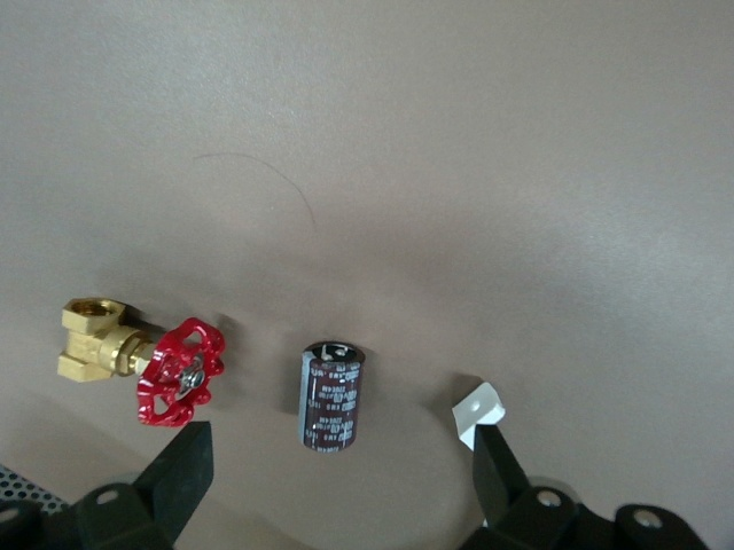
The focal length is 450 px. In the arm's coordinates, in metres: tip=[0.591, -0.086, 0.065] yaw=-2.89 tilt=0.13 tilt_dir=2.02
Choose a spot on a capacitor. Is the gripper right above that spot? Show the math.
Capacitor: at (333, 366)
Going straight down, the gripper lands at: (345, 393)
Error right in the picture ≈ -0.006 m
Error up in the picture ≈ 0.014 m
Picture right, in the arm's axes = (cos(yaw), sin(yaw)) = (cos(-2.89), sin(-2.89)) = (-0.969, -0.249)
Picture up, in the arm's axes = (-sin(yaw), cos(yaw)) = (0.249, -0.969)
Move = error right × picture right + error up × picture up = -0.006 × (-0.969, -0.249) + 0.014 × (0.249, -0.969) = (0.009, -0.012) m
Goal = tip + move = (0.591, -0.086) + (0.009, -0.012) = (0.600, -0.098) m
Distance to move = √(0.009² + (-0.012)²) = 0.015 m
Lined up (within 0.02 m)? 0.015 < 0.02, so yes
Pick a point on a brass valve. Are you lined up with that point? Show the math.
Brass valve: at (106, 348)
Going straight down, the gripper lands at: (345, 393)
Error right in the picture ≈ -0.109 m
Error up in the picture ≈ 0.024 m
Picture right, in the arm's axes = (cos(yaw), sin(yaw)) = (cos(-2.89), sin(-2.89)) = (-0.969, -0.249)
Picture up, in the arm's axes = (-sin(yaw), cos(yaw)) = (0.249, -0.969)
Move = error right × picture right + error up × picture up = -0.109 × (-0.969, -0.249) + 0.024 × (0.249, -0.969) = (0.112, 0.004) m
Goal = tip + move = (0.591, -0.086) + (0.112, 0.004) = (0.703, -0.082) m
Distance to move = √(0.112² + 0.004²) = 0.112 m
Lined up (within 0.02 m)? 0.112 ≥ 0.02, so no
